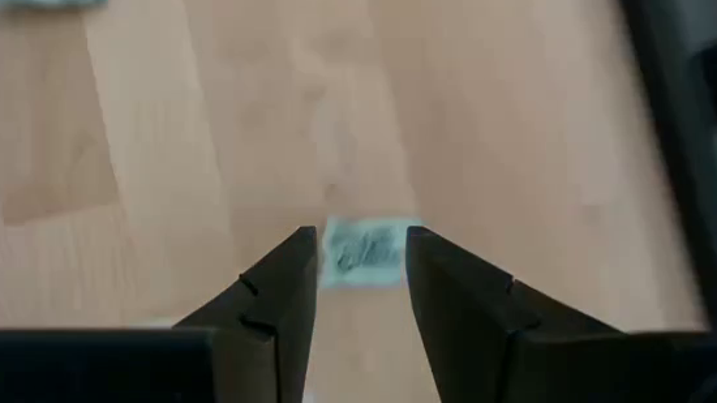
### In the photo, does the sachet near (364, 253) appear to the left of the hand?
no

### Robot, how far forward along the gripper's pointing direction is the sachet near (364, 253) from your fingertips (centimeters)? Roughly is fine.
8 cm

